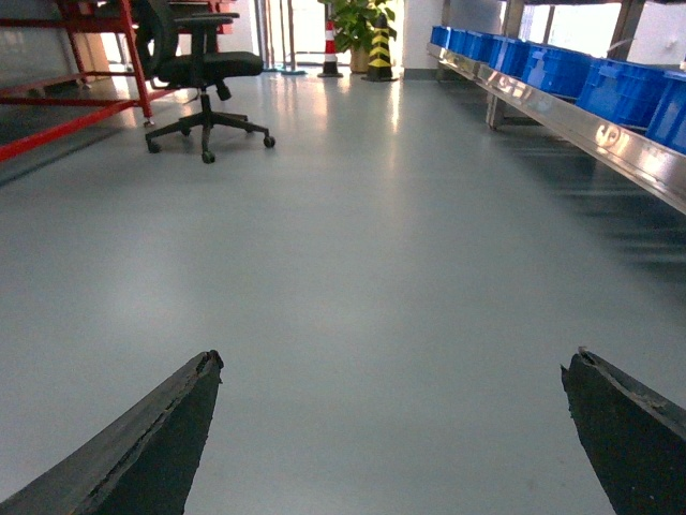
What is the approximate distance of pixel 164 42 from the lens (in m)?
1.924

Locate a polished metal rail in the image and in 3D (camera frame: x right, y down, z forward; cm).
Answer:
(600, 134), at (73.5, -38.7, 124.3)

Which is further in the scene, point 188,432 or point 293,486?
point 293,486

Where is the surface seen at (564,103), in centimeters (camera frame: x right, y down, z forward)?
(73.8, -56.1, 145.9)

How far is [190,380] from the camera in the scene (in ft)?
0.288

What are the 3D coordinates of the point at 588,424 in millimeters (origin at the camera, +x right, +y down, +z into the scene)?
(51, 33, 90)

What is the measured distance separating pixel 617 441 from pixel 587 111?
1631 mm

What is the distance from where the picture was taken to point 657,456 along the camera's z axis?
0.072 metres

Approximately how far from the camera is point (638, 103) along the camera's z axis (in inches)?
47.51

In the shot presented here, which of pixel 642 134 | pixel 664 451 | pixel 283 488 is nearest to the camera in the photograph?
pixel 664 451

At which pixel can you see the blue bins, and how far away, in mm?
[579, 75], 1579 mm

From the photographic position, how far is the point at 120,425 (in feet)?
0.250

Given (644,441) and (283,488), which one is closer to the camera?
(644,441)

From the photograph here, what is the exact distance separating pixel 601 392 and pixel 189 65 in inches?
87.53

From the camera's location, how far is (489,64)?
2.318m

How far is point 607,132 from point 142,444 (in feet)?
4.721

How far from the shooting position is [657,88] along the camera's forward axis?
1178 mm

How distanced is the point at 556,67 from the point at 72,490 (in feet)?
6.211

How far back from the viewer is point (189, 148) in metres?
2.296
